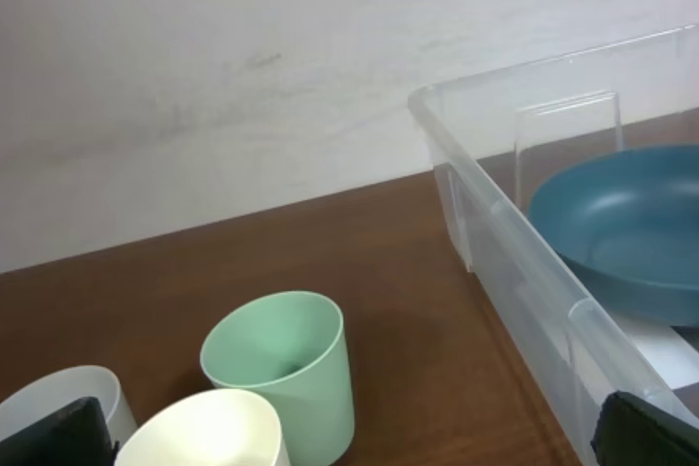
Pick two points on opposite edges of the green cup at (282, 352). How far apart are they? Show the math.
True size ≈ 9.8 cm
Edges: (241, 307), (353, 430)
Size in the image = √((353 - 241)² + (430 - 307)²) = 166 px
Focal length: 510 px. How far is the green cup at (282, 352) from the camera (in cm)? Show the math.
Depth = focal length · true size / size in the image = 510 · 9.8 / 166 = 30.1 cm
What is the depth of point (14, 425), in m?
0.268
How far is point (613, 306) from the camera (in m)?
0.319
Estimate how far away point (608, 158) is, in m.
0.441
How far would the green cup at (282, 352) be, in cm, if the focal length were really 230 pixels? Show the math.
Depth = focal length · true size / size in the image = 230 · 9.8 / 166 = 13.6 cm
